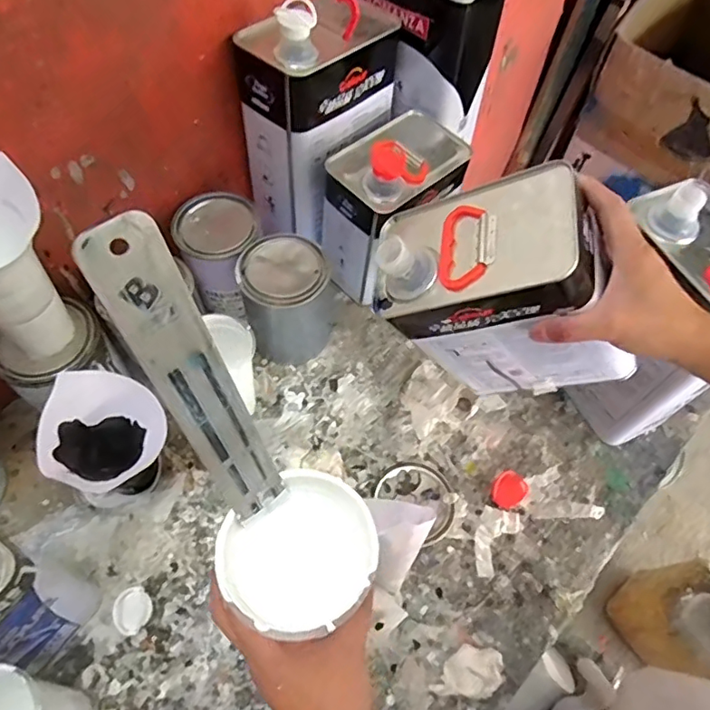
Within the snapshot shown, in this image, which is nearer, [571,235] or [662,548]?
[571,235]

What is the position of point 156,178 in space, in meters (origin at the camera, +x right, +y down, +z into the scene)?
(-0.228, -0.202, 0.625)

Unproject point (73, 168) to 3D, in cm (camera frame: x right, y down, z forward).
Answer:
(-28.0, -18.5, 54.4)

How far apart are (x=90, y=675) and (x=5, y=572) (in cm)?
18.4

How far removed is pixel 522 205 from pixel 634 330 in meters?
0.122

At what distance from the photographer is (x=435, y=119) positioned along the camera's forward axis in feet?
2.303

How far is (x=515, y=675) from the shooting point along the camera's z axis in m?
0.543

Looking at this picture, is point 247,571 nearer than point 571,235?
Yes

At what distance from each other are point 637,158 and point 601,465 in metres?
0.553

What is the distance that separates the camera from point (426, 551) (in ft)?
1.929

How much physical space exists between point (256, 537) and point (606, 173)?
932 millimetres

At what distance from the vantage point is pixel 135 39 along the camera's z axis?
50.9 centimetres

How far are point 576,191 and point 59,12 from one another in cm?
44.1

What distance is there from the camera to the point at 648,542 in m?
1.374

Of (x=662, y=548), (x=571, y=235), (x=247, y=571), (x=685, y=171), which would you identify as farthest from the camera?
(x=662, y=548)

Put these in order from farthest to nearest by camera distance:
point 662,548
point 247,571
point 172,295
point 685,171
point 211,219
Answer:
1. point 662,548
2. point 685,171
3. point 211,219
4. point 247,571
5. point 172,295

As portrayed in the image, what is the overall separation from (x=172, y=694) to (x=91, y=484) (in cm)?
21.3

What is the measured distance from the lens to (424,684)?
0.523 meters

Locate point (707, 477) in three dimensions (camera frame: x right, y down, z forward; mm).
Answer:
(930, 323, 1439)

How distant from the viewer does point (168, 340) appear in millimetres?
230

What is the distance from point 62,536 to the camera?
0.592 metres

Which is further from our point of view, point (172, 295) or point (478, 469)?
point (478, 469)

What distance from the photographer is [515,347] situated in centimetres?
46.4
